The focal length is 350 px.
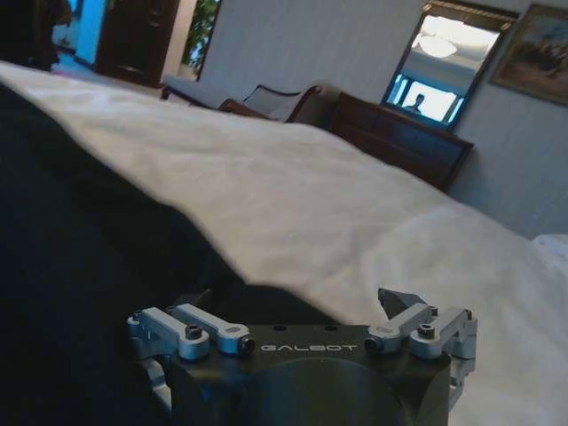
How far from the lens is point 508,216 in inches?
114.35

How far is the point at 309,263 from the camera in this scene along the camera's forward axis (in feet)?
1.197

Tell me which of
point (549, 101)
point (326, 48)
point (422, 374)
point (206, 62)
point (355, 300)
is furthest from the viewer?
point (206, 62)

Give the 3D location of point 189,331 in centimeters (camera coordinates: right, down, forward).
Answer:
(-3.0, 3.8, 11.5)

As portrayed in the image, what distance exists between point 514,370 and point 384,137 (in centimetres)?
274.3

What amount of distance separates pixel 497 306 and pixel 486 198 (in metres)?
2.966

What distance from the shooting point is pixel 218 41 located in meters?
4.191

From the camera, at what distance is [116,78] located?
14.600ft

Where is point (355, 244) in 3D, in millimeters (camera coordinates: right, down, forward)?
(97, 37, 450)

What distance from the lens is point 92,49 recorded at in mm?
4127

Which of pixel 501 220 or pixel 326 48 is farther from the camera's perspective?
pixel 326 48

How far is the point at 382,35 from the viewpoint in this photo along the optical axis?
127.41 inches

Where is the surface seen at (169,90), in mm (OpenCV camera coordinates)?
(-1174, -1319, 3652)

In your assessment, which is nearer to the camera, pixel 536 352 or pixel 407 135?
pixel 536 352

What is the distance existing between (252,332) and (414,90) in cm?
345.4

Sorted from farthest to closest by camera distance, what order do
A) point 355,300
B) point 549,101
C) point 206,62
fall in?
1. point 206,62
2. point 549,101
3. point 355,300

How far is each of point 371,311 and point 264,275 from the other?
0.110 meters

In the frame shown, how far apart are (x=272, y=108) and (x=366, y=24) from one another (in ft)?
3.994

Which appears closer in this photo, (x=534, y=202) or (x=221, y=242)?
(x=221, y=242)

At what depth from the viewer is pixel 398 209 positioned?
692mm

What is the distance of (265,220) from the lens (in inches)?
16.37

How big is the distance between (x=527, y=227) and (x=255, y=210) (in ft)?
10.460

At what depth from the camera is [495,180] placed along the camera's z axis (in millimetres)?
2922
